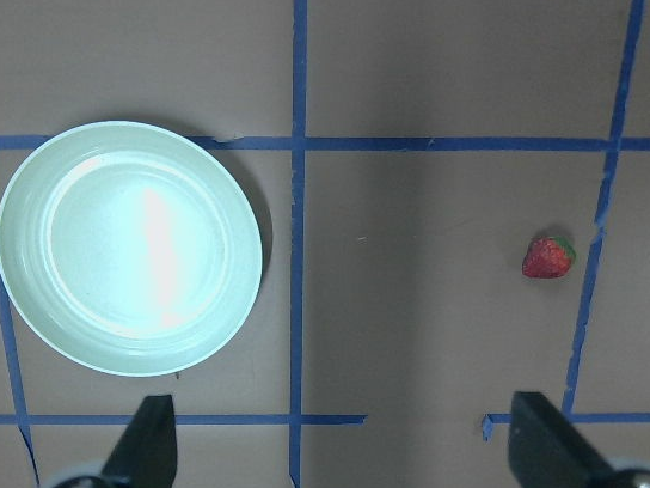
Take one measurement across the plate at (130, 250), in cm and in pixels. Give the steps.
Physical size ≈ 19.7 cm
Opposite edges: (128, 122), (128, 374)
Size in the image = 374 - 122 = 252 px
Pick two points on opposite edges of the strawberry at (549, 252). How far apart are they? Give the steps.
Physical size ≈ 3.1 cm
Opposite edges: (549, 237), (549, 278)
Size in the image = 278 - 237 = 41 px
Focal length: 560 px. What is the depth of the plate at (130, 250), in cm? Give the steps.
Depth = focal length × physical size / size in the image = 560 × 19.7 / 252 = 43.8 cm
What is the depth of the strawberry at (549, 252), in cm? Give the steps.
Depth = focal length × physical size / size in the image = 560 × 3.1 / 41 = 42.3 cm
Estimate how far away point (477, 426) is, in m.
0.497
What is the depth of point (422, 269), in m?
0.451
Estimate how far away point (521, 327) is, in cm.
46.8
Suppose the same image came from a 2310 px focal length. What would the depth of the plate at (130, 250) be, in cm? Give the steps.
Depth = focal length × physical size / size in the image = 2310 × 19.7 / 252 = 180.6 cm
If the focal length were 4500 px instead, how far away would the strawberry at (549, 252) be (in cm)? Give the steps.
Depth = focal length × physical size / size in the image = 4500 × 3.1 / 41 = 340.2 cm
